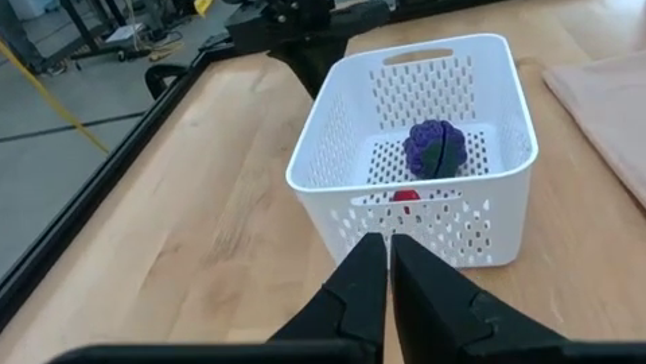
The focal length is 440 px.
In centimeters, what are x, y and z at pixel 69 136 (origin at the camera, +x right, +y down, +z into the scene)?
(-157.5, -28.1, 279.5)

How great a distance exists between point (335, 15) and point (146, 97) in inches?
113.11

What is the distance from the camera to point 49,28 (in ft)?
13.073

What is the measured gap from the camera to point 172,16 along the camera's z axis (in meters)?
3.925

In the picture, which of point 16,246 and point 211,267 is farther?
point 16,246

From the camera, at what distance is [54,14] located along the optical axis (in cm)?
405.6

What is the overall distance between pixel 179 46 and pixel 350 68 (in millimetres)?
3455

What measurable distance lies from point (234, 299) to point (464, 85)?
10.20 inches

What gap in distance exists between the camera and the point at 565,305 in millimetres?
237

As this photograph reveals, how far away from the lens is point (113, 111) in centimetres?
295.7

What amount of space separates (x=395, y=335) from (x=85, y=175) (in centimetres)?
242.7

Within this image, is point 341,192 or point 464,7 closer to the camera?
point 341,192

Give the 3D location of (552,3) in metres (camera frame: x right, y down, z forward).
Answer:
(0.306, -0.238, 0.556)

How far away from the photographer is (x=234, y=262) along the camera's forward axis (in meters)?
0.345

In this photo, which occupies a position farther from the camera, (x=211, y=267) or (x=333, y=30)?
(x=333, y=30)

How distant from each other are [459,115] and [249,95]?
0.992ft

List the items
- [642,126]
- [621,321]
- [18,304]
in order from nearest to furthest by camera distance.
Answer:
[621,321]
[642,126]
[18,304]

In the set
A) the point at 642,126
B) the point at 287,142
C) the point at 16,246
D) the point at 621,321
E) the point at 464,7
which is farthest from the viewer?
the point at 16,246

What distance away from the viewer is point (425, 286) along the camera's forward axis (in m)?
0.076

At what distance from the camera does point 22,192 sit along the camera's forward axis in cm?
239.1

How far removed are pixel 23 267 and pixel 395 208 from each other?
0.342 m

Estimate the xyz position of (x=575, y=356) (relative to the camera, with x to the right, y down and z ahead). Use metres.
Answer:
(0.021, 0.014, 0.034)

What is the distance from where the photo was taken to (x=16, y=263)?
1.303 ft
